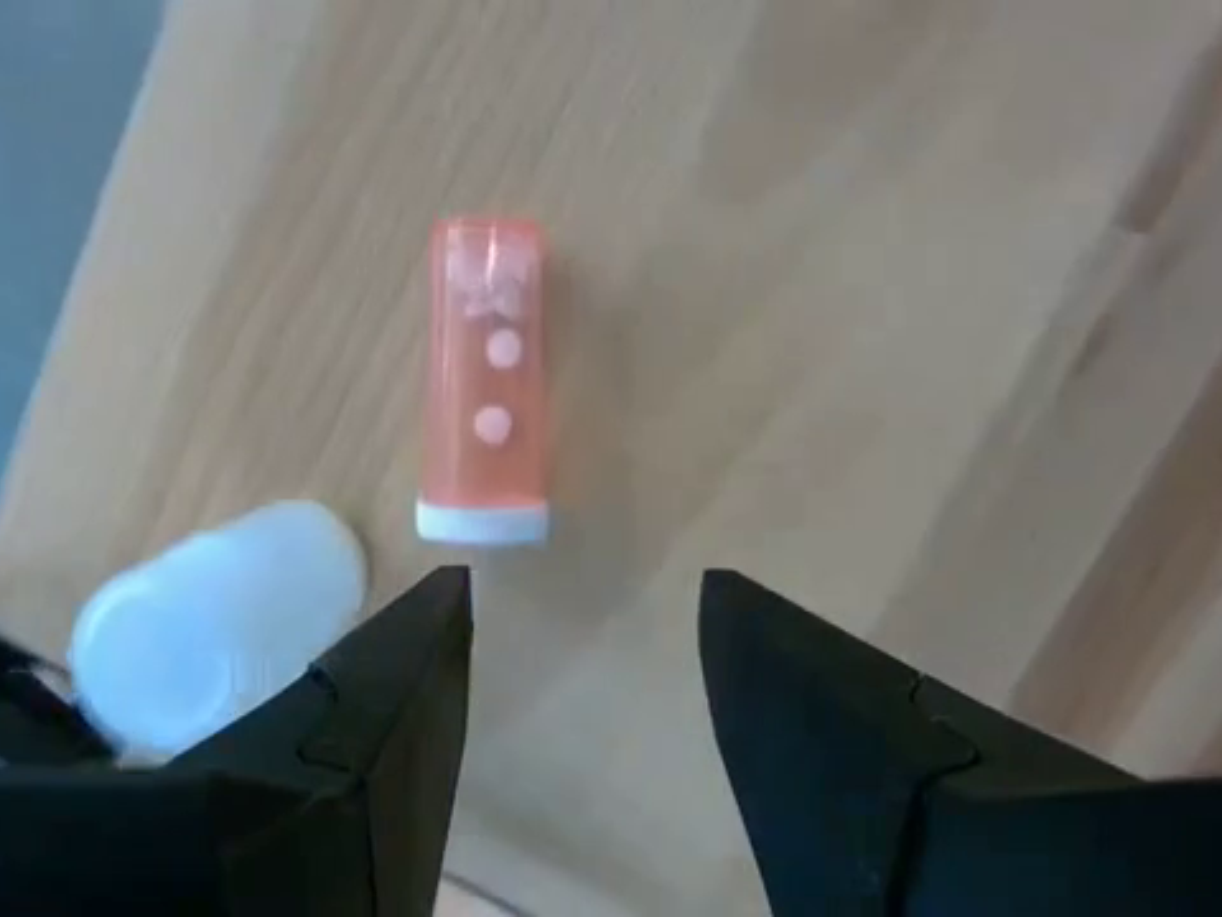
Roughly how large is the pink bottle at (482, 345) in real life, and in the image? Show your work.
Real span ~ 6.8 cm
Endpoints: (482, 220), (482, 543)
Span in pixels = 543 - 220 = 323 px
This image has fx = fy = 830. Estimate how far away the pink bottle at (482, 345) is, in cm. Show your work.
Depth = focal length * real span / span in pixels = 830 * 6.8 / 323 = 17.5 cm
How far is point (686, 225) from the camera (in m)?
0.17
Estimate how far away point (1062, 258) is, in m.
0.16
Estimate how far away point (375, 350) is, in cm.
18.2
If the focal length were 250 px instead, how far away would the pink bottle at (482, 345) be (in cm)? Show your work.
Depth = focal length * real span / span in pixels = 250 * 6.8 / 323 = 5.3 cm
